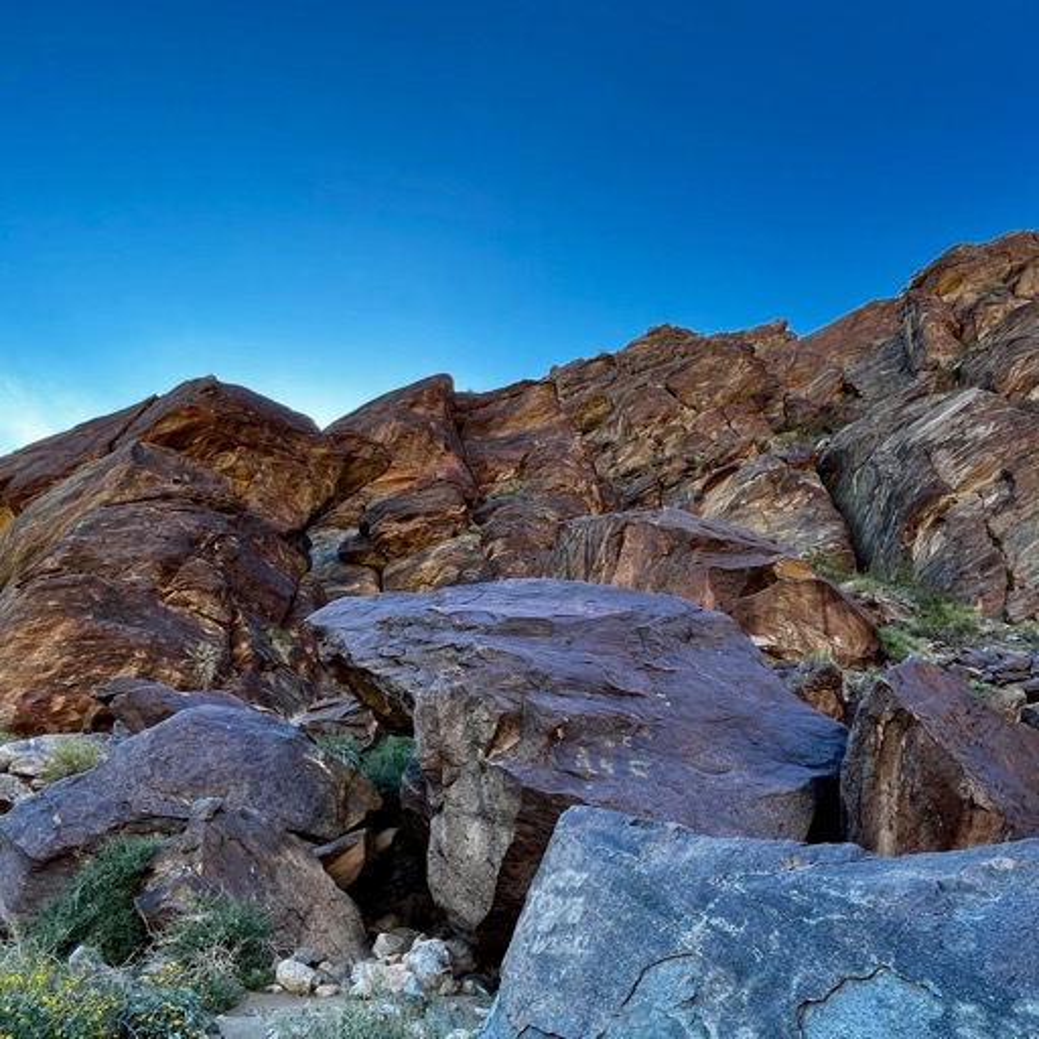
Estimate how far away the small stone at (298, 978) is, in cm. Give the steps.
Opposite edges: (276, 968), (313, 985)
Actual size ≈ 30.4 cm
Size in pixels = sqrt((313 - 276)^2 + (985 - 968)^2) = 41 px
Focal length ≈ 830 px
Distance from the camera = focal length * actual size / size in pixels = 830 * 30.4 / 41 = 615.4 cm
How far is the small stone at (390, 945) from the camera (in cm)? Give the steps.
Opposite edges: (372, 947), (405, 947)
Actual size ≈ 28.5 cm
Size in pixels = 405 - 372 = 33 px
Distance from the camera = focal length * actual size / size in pixels = 830 * 28.5 / 33 = 716.8 cm
